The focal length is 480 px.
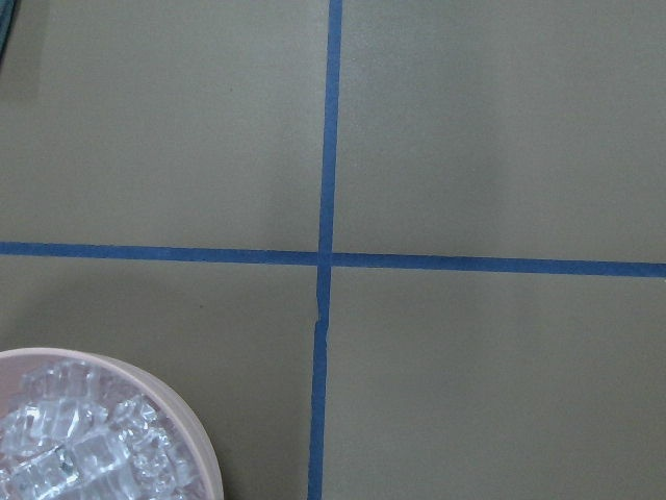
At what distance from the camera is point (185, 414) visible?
0.276 meters

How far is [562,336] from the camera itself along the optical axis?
339 millimetres

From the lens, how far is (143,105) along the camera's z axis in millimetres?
370

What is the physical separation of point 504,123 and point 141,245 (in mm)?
284

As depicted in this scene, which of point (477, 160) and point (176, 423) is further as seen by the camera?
point (477, 160)

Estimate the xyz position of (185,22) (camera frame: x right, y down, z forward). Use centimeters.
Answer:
(-11.5, -17.6, 37.4)

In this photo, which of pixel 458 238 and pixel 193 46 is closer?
pixel 458 238

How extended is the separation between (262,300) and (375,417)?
0.380ft

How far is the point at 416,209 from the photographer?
352mm

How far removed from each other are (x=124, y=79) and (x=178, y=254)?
14.4 centimetres

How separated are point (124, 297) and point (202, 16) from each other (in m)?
0.224

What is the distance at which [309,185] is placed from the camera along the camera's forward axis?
0.358 meters

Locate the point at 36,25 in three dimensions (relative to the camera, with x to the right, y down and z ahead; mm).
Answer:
(-236, -177, 380)

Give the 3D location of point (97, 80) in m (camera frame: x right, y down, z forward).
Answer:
(-0.184, -0.130, 0.373)

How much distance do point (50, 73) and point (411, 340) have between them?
34.5cm

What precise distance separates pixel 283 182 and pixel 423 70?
0.440 ft

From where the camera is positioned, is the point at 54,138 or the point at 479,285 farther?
the point at 54,138

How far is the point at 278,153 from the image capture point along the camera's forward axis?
361mm

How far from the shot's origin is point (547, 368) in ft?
1.110

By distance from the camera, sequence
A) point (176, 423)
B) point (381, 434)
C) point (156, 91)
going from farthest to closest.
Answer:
point (156, 91)
point (381, 434)
point (176, 423)

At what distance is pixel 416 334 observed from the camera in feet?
1.131

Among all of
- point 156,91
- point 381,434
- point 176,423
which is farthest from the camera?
point 156,91

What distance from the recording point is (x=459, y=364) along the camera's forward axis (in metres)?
0.342
